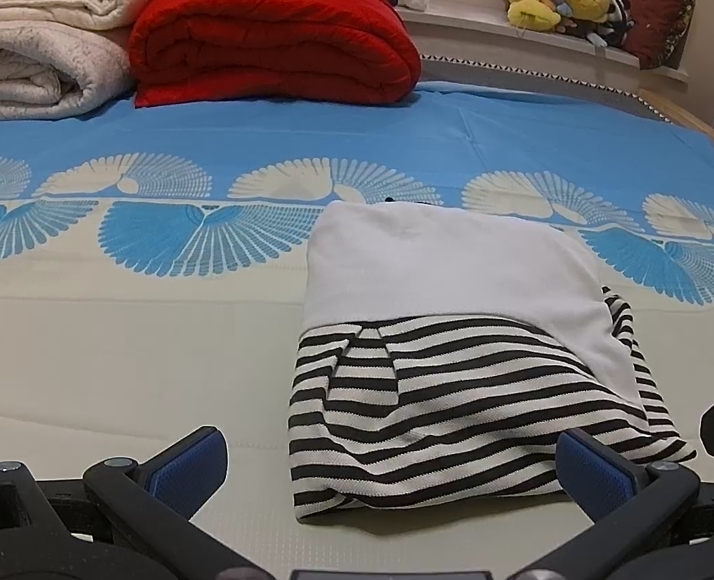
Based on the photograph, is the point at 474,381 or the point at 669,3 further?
the point at 669,3

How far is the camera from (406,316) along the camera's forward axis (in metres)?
0.34

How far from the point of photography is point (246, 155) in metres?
0.73

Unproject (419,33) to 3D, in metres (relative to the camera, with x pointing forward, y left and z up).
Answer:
(1.325, -0.168, 0.738)

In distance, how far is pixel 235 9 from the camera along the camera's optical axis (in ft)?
2.67

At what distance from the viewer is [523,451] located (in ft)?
0.97

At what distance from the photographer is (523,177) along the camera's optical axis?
747 millimetres

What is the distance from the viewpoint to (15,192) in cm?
62.5

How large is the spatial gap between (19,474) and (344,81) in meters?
0.96

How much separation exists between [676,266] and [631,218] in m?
0.12

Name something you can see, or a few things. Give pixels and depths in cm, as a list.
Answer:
- red quilt (272, 38): 85.7 cm
- small garment (450, 360): 31.7 cm
- bed sheet (67, 333): 41.1 cm

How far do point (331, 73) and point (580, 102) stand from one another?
0.66m

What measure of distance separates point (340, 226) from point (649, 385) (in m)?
0.29

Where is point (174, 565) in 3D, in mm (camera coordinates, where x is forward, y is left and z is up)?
(62, 27, -39)

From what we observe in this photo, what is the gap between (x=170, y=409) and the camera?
0.35 meters

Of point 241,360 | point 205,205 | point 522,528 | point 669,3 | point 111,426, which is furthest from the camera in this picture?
point 669,3

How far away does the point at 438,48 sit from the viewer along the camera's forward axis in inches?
52.81

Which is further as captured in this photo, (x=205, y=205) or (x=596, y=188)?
(x=596, y=188)
